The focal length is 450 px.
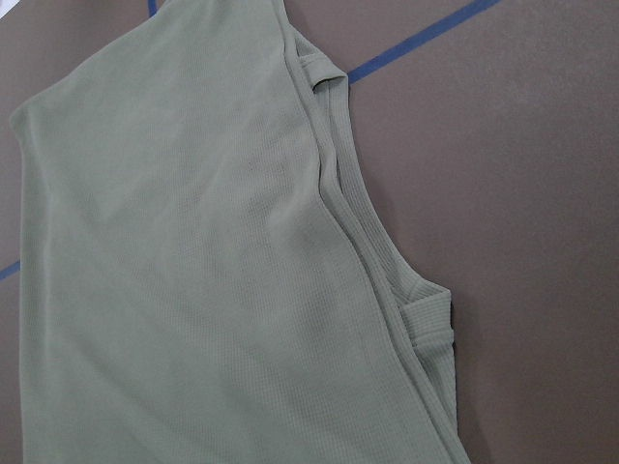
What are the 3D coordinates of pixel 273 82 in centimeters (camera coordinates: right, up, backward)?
(-2.8, 11.0, -33.2)

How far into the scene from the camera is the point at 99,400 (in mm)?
330

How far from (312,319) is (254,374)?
51 mm

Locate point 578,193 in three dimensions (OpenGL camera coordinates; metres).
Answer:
(0.130, 0.018, -0.217)

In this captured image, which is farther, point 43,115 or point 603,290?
point 43,115

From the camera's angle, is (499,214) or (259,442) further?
(259,442)

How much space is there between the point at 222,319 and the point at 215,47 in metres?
0.23

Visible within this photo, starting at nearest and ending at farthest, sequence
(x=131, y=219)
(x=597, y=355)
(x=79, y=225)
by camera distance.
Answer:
1. (x=597, y=355)
2. (x=131, y=219)
3. (x=79, y=225)

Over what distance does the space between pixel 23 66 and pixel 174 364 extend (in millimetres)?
456

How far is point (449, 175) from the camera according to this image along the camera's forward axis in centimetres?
25.1

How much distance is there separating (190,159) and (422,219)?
19.4 cm

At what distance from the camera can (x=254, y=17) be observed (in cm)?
36.3

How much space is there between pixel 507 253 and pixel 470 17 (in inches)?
5.82

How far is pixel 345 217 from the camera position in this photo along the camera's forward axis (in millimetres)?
275

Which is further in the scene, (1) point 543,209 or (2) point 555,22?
(2) point 555,22

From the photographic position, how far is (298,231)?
0.945 ft

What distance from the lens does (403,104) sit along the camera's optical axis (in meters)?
0.28

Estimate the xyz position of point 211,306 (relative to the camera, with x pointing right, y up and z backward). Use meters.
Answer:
(-0.068, -0.052, -0.304)

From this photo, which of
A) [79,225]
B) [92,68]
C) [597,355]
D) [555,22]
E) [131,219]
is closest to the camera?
[597,355]

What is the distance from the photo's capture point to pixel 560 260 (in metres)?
0.21

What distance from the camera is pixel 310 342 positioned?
263 millimetres

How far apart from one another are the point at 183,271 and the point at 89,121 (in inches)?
8.39

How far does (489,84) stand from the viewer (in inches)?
9.97
